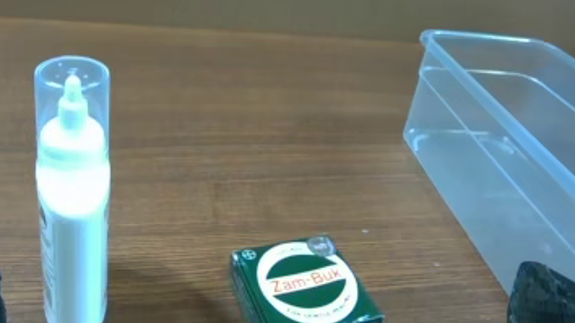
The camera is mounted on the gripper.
(1) up or down in the picture so the gripper points at the green Zam-Buk box at column 314, row 317
Solution: down
(2) Is the gripper going to be short of the white calamine lotion bottle at column 72, row 77 even after moving 7 cm in the direction it points?
Solution: Yes
(3) Is the pointing axis of your fingers within 3.7 cm of the white calamine lotion bottle at column 72, row 77?
Solution: No
(4) You're trying to reach the green Zam-Buk box at column 314, row 317. Move left or right?
Solution: right
(5) Is the green Zam-Buk box at column 314, row 317 still farther away than 30 cm along the line the tool tip is pointing?
Solution: No
